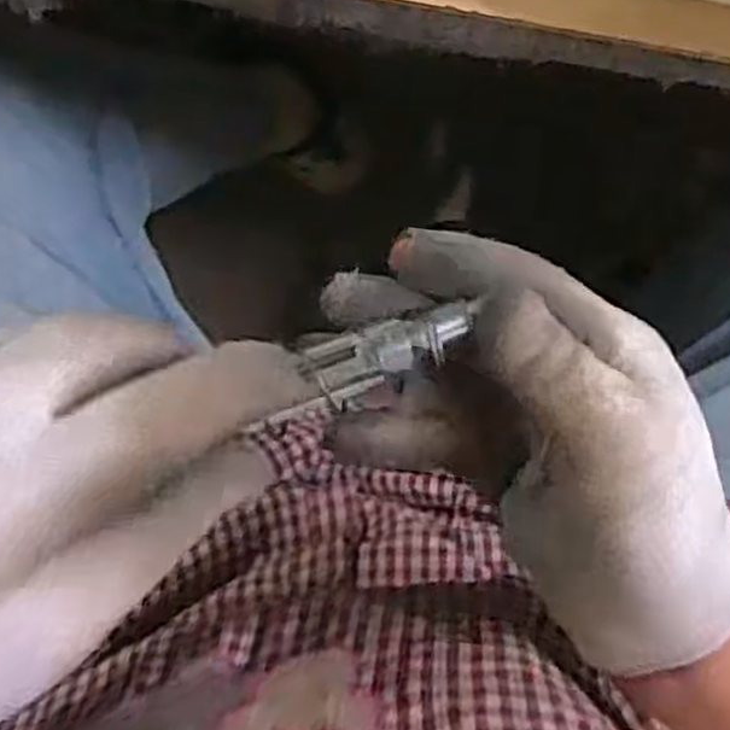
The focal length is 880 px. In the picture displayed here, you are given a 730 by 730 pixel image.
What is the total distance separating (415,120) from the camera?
2.790ft

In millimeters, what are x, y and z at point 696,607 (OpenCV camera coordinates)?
(94, 66, 253)

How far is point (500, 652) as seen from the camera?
0.285 m

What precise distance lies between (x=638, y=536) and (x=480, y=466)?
0.060m

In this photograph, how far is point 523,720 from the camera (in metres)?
0.254

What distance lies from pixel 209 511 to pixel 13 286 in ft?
0.775

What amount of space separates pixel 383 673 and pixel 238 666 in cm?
4.8

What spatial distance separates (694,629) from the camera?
255mm

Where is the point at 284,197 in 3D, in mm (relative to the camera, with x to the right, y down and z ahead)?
(-74, -161, 839)

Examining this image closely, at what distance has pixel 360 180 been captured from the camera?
860 mm

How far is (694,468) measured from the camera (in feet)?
0.818

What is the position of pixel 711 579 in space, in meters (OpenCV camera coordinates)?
(0.099, 0.060, 0.255)

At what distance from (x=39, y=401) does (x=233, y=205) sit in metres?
0.625

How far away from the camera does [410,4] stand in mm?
303

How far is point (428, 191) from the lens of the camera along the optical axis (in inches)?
34.48

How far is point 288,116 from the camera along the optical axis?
723 mm
